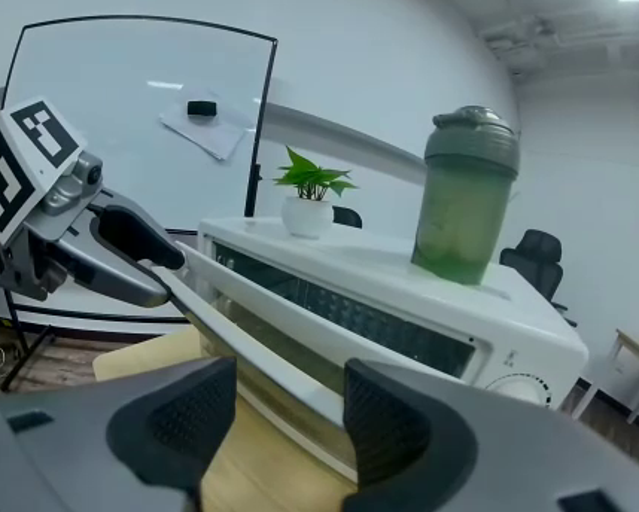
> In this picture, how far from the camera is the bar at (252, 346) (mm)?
I'd estimate 115mm.
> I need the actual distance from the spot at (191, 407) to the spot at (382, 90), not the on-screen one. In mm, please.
Close to 1619mm.
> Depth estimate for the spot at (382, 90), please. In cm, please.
Its depth is about 118.6cm.
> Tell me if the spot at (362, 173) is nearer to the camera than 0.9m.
No
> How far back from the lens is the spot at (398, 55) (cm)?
115.7cm.
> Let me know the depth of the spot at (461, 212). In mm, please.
The depth is 170mm.
